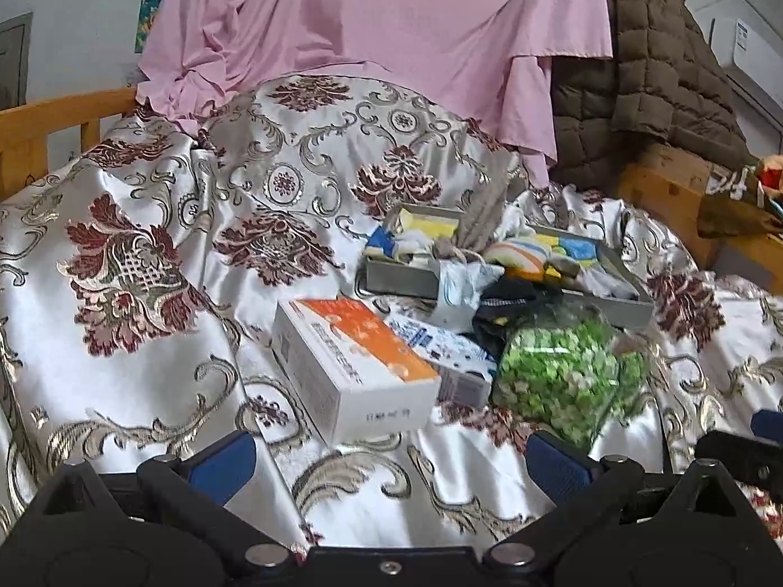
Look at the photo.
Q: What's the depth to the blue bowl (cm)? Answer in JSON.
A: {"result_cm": null}
